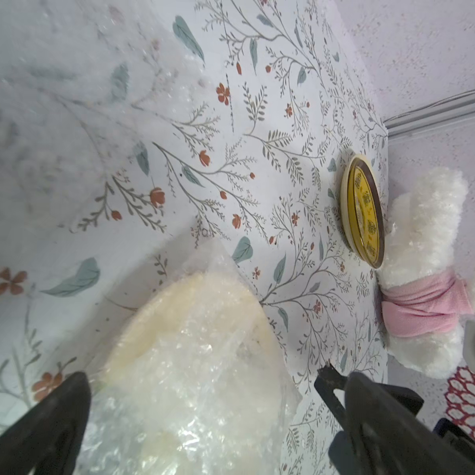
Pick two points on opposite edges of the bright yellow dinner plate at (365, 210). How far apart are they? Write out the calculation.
Real size ≈ 14.6 cm
Edge pixels: (352, 154), (368, 263)
Size in pixels = sqrt((368 - 352)^2 + (263 - 154)^2) = 110 px
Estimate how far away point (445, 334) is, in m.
0.39
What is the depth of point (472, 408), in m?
0.46
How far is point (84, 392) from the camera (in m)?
0.09
